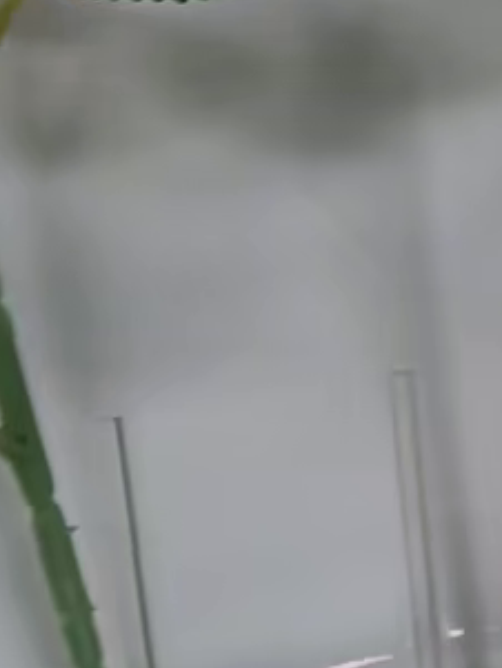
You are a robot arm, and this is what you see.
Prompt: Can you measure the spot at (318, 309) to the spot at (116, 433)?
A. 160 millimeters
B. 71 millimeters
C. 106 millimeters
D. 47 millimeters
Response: D

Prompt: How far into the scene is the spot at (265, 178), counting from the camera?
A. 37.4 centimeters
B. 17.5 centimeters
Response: B

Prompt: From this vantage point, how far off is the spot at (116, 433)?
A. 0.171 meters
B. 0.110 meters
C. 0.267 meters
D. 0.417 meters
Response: A

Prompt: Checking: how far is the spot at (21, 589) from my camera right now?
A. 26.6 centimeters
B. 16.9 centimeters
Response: B

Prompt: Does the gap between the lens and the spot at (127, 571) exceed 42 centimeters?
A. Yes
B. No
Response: B

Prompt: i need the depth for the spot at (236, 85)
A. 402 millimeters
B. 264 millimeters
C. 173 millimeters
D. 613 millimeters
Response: C

